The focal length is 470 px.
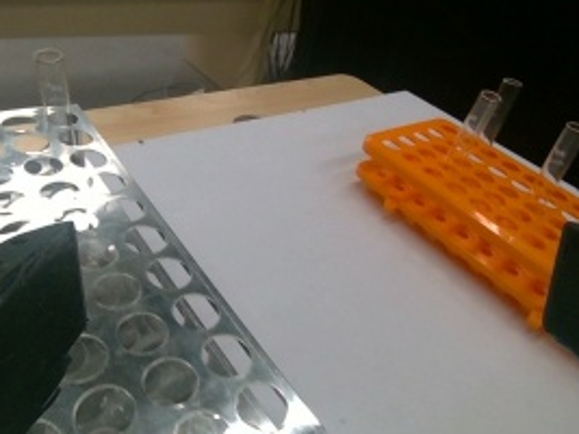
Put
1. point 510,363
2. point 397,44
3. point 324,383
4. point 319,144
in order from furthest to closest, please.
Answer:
point 397,44, point 319,144, point 510,363, point 324,383

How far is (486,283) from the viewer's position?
1.196 ft

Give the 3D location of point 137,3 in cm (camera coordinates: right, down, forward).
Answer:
(-50.0, -70.2, 153.4)

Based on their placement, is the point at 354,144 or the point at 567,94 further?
the point at 567,94

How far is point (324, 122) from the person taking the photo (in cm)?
52.4

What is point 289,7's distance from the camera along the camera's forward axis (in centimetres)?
183.0

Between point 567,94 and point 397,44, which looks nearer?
point 567,94

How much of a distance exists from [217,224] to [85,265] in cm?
16.0

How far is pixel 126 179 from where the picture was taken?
0.243 metres

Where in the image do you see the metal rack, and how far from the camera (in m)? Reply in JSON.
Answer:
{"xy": [98, 296], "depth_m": 0.178}

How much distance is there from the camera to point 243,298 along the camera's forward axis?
11.56 inches

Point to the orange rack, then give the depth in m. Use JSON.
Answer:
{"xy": [475, 198], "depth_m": 0.365}

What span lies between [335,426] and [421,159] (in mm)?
235

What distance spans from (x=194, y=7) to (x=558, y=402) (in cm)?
169.2

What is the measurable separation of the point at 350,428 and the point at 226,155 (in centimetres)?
26.1

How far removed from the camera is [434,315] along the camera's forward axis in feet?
1.068

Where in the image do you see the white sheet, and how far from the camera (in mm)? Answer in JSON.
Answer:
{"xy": [326, 296], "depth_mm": 315}

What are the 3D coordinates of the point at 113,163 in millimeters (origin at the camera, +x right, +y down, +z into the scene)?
(-96, -29, 251)

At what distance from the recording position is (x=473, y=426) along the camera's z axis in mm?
263

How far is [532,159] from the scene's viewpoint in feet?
3.746
